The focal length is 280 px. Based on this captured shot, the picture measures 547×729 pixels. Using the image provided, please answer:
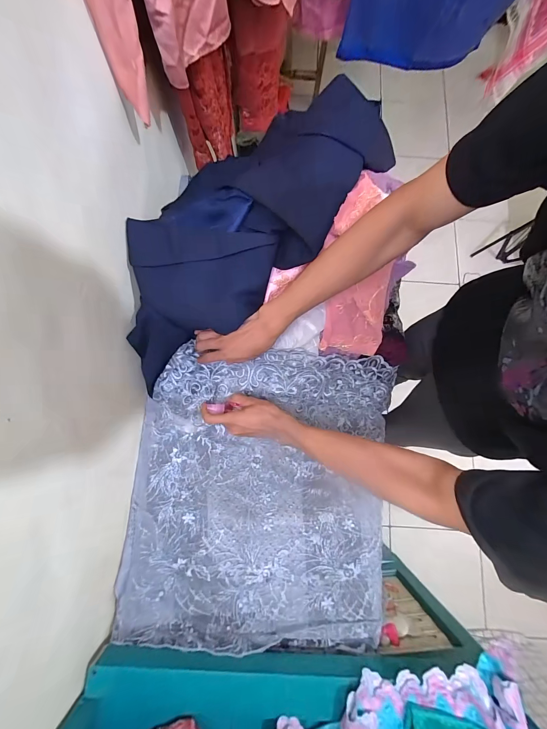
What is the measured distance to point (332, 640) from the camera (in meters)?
0.52

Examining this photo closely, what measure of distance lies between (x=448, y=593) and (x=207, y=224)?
184.6cm

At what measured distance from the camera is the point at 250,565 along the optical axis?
1.777ft

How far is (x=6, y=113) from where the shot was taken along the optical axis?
0.49m

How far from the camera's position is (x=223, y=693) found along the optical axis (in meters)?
0.44

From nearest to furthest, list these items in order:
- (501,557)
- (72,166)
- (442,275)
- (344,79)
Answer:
(501,557) < (344,79) < (72,166) < (442,275)

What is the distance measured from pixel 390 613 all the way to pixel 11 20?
119.5 centimetres

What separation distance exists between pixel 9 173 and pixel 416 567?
2127 millimetres

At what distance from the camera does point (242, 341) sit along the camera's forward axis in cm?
48.1

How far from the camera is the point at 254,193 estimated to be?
0.47 meters

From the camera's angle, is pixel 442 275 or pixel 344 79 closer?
pixel 344 79

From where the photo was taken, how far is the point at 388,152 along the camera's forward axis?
0.55 metres

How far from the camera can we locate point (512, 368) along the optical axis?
0.35m

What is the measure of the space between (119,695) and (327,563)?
38.2 cm

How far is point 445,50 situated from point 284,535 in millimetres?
1235

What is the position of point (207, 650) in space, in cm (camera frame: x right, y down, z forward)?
(-11.1, 48.4, 47.6)

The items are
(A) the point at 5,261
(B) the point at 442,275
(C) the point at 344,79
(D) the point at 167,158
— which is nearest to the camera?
(A) the point at 5,261

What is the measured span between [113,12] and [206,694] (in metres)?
0.96

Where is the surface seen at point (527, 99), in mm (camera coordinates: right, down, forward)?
(210, -219, 233)

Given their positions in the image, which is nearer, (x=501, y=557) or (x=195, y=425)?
(x=501, y=557)

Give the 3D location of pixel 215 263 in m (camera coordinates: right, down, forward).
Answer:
(-0.097, -0.169, 0.472)

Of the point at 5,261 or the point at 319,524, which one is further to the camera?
the point at 319,524

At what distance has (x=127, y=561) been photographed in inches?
20.99
